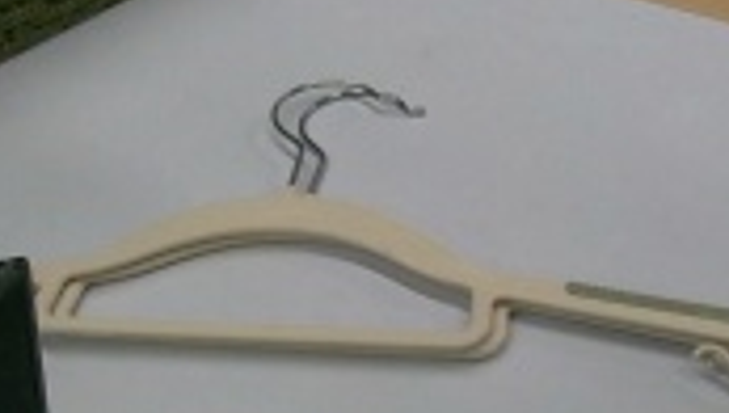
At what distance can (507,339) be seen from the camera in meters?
0.29

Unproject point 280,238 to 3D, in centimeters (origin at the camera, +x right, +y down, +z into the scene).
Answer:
(-3.0, 1.2, 33.3)

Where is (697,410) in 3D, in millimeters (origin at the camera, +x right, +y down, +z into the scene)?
(95, 59, 258)

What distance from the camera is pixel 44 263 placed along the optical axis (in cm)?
33.3

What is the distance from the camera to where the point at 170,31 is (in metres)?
0.47

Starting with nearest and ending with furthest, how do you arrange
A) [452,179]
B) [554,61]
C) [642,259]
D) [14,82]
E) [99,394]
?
[99,394] < [642,259] < [452,179] < [554,61] < [14,82]

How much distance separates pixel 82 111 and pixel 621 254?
0.25 metres

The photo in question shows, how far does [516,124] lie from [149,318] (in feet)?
0.55

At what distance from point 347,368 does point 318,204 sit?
7.8cm

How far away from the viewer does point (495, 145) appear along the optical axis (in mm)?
366

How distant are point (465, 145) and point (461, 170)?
0.055 ft

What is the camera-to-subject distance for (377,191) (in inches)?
13.83

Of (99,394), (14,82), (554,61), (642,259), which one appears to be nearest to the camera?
(99,394)

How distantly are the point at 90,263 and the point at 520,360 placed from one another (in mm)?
156

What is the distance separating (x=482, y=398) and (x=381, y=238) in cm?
7.7

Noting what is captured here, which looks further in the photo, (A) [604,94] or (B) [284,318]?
(A) [604,94]

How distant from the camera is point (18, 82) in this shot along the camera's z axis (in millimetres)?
441

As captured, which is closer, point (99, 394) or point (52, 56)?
point (99, 394)

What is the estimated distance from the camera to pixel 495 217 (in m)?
0.33

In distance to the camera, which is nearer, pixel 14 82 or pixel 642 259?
pixel 642 259

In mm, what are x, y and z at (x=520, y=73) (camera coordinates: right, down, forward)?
(69, -58, 406)

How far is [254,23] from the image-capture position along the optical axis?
46.4 cm

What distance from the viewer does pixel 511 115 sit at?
14.96 inches
